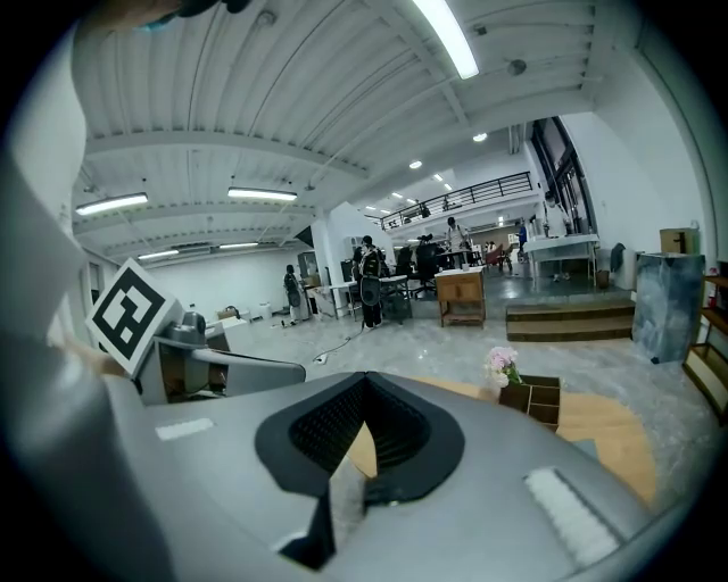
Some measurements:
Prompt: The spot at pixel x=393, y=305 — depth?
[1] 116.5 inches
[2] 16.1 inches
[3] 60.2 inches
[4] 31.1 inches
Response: [1] 116.5 inches

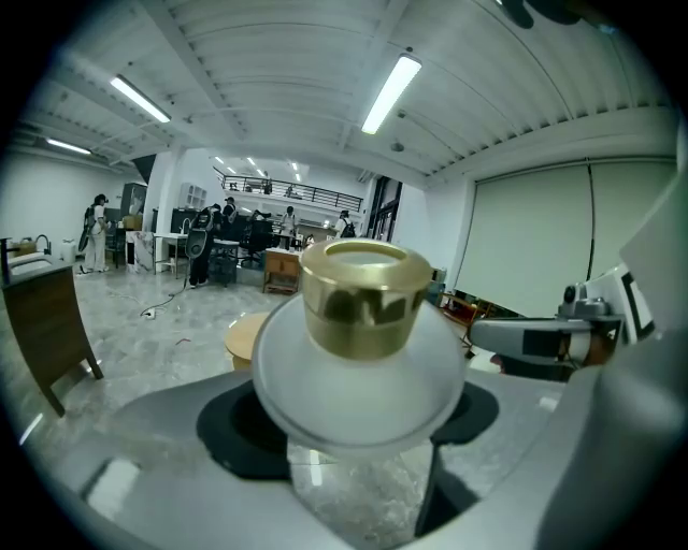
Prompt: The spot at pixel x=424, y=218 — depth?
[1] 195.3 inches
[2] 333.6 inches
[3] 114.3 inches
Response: [3] 114.3 inches

